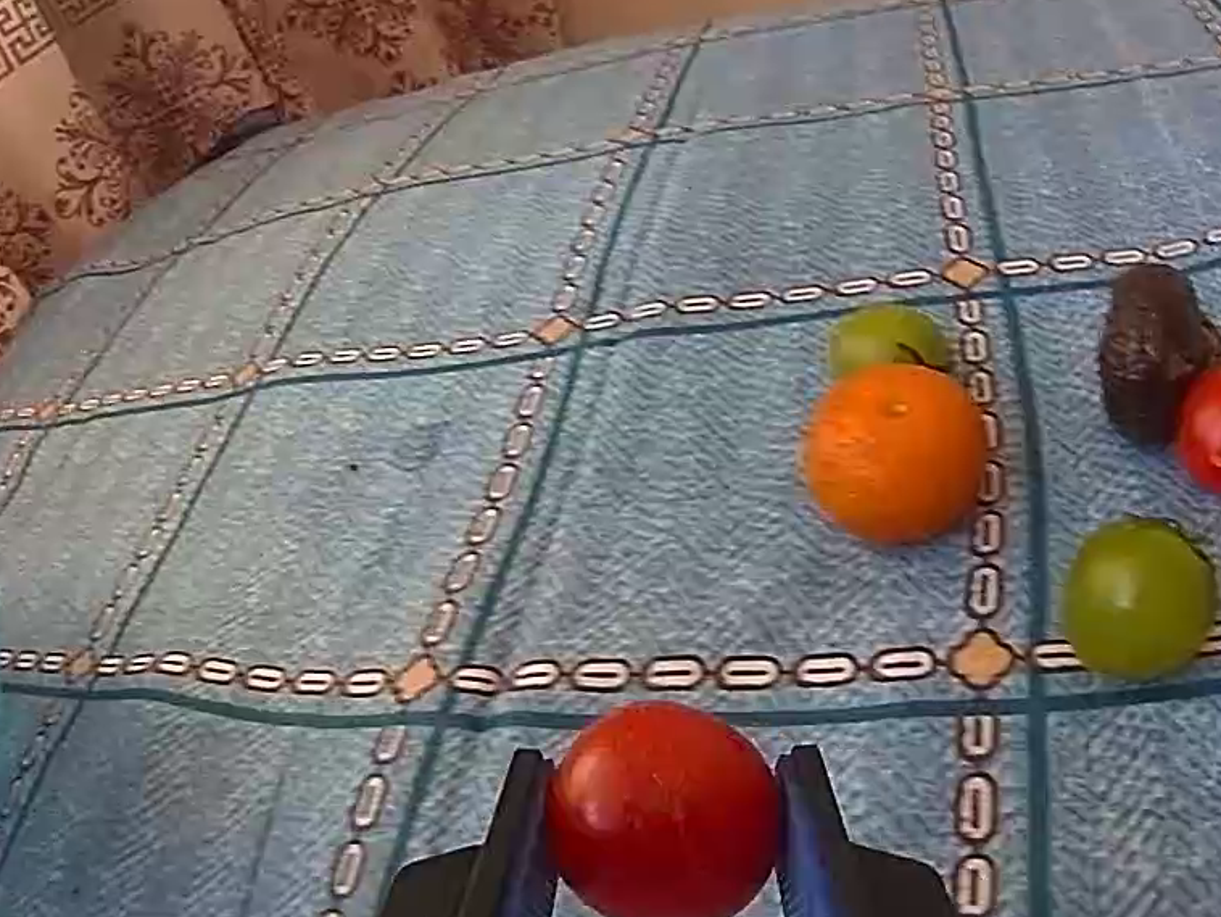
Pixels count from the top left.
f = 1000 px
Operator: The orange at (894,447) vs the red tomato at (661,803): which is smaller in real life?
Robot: the red tomato
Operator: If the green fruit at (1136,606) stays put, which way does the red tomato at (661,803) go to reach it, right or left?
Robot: right
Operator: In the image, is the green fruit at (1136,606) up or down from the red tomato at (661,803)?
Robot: up
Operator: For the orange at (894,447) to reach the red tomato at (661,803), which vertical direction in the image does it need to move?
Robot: down
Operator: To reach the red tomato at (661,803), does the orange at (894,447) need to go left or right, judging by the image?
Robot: left
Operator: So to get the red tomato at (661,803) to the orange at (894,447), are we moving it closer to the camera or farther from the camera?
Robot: farther
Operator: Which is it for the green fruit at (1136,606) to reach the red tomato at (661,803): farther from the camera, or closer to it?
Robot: closer
